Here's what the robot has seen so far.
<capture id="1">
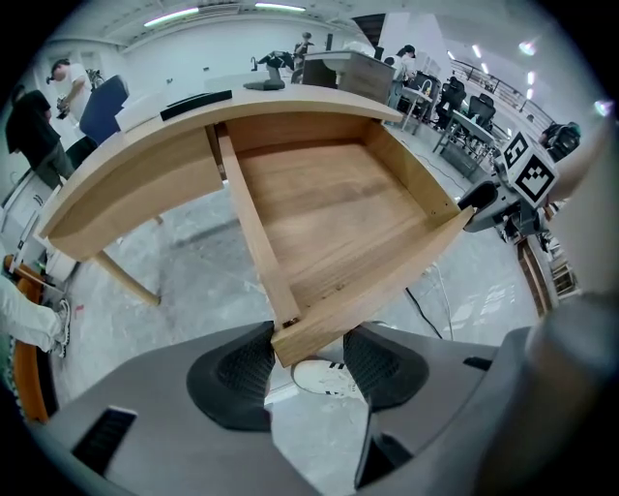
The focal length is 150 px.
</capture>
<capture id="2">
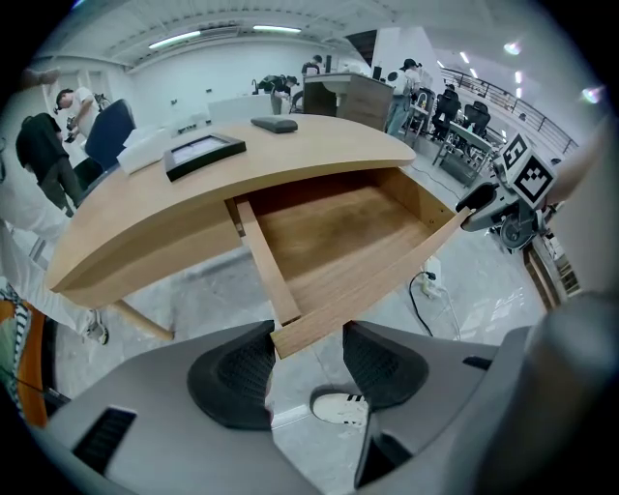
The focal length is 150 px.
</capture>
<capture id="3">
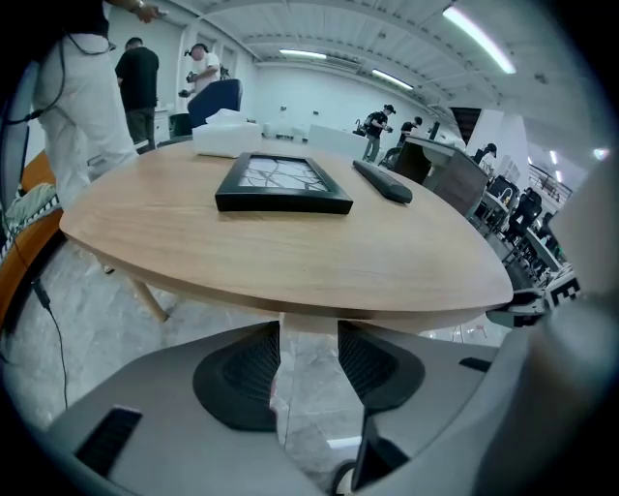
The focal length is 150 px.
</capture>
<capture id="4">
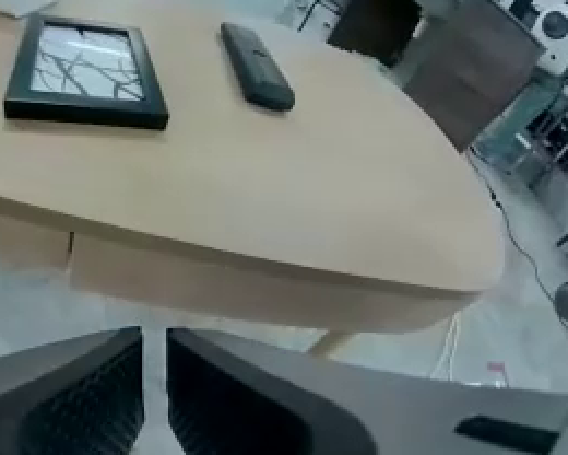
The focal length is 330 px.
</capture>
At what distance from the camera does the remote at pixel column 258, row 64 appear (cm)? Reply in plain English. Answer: The distance from the camera to the remote at pixel column 258, row 64 comes out to 30.8 centimeters.
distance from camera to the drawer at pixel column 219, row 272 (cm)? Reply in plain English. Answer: Along the camera's viewing axis, the drawer at pixel column 219, row 272 is 19.7 centimeters out.
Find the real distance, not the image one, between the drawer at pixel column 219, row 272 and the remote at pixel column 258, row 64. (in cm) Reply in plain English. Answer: The Euclidean distance from the drawer at pixel column 219, row 272 to the remote at pixel column 258, row 64 measures 22.0 centimeters.
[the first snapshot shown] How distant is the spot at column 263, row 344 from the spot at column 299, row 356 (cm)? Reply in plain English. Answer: The direct distance between the spot at column 299, row 356 and the spot at column 263, row 344 works out to 2.4 centimeters.
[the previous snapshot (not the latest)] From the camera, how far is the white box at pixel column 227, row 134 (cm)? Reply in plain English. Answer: The distance from the camera to the white box at pixel column 227, row 134 comes out to 17.2 centimeters.
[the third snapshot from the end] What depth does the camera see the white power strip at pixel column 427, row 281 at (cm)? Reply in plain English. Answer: Measured from the camera, the white power strip at pixel column 427, row 281 is 52.3 centimeters away.
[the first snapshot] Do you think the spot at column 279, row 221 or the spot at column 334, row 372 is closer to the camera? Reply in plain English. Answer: For the spot at column 279, row 221 versus the spot at column 334, row 372, closer to the camera is the spot at column 279, row 221.
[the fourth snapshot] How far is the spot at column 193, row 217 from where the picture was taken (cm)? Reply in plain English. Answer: The spot at column 193, row 217 appears at a camera distance of 18.3 centimeters.
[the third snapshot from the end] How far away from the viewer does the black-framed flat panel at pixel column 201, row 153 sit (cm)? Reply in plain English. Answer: Along the camera's viewing axis, the black-framed flat panel at pixel column 201, row 153 is 14.3 centimeters out.
